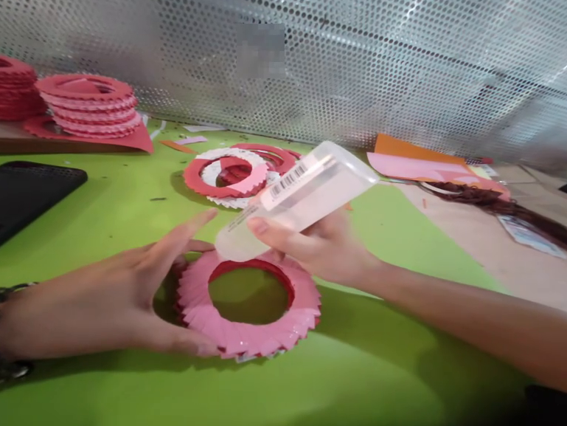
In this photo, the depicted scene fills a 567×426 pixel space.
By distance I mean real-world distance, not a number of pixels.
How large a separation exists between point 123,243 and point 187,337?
133 mm

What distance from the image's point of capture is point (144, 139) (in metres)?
0.369

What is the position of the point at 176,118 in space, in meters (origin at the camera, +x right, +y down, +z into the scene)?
(-0.253, -0.293, 0.535)

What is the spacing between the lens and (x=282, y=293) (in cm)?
19.7

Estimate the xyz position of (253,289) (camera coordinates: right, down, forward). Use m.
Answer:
(-0.026, 0.086, 0.194)

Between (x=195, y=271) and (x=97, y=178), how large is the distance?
0.228 metres

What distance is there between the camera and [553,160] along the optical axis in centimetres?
127.1

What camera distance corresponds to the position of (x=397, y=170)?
592 millimetres

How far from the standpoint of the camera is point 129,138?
13.71 inches

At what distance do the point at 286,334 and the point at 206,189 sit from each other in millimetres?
228

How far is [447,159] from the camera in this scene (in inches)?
28.96

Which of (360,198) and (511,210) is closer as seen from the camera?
(360,198)

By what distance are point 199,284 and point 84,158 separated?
0.310 metres

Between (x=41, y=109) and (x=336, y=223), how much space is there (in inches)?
19.48

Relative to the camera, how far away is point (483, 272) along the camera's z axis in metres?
0.325

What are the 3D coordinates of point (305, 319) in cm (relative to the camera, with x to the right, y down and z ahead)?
(1.5, 9.8, 16.2)

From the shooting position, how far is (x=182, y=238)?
0.153 metres

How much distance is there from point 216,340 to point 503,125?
1.496 m

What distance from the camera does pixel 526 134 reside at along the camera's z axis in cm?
116.5
